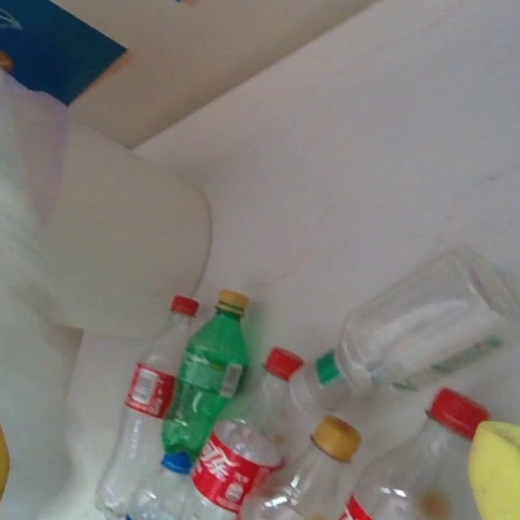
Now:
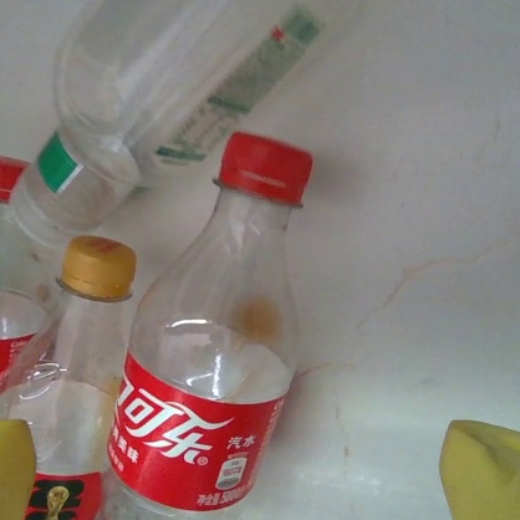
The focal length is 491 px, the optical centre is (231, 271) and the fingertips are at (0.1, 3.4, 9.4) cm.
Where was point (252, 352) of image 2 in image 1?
out of view
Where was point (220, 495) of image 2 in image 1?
out of view
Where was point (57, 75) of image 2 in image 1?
[345, 325]
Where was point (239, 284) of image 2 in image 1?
[430, 479]
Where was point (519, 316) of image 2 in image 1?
out of view
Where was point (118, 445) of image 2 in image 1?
out of view
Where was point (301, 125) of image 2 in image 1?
[486, 388]
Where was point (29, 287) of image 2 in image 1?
[272, 433]
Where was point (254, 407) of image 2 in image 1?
out of view
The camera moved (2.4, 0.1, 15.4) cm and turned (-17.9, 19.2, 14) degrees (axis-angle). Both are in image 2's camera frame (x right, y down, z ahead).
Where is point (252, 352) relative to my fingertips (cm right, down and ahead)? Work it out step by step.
Same point in image 1: out of view, so can't triangulate
Depth by eye ≈ 16.5 cm
Right of the camera = (x - centre x) × depth / focal length = (252 - 231) × 16.5 / 491 = 0.7 cm
Down from the camera = (y - centre y) × depth / focal length = (352 - 271) × 16.5 / 491 = 2.7 cm
Offset = (right, down, depth) - fingertips = (0.7, 2.7, 16.5) - (0.1, 3.4, 9.4) = (0.6, -0.7, 7.1) cm
Between the fingers? no
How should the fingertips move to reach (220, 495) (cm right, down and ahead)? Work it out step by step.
Same point in image 1: out of view, so can't triangulate
Depth by eye ≈ 17.0 cm
Right of the camera = (x - centre x) × depth / focal length = (220 - 231) × 17.0 / 491 = -0.4 cm
Down from the camera = (y - centre y) × depth / focal length = (495 - 271) × 17.0 / 491 = 7.8 cm
Offset = (right, down, depth) - fingertips = (-0.4, 7.8, 17.0) - (0.1, 3.4, 9.4) = (-0.5, 4.4, 7.6) cm
Between the fingers? no
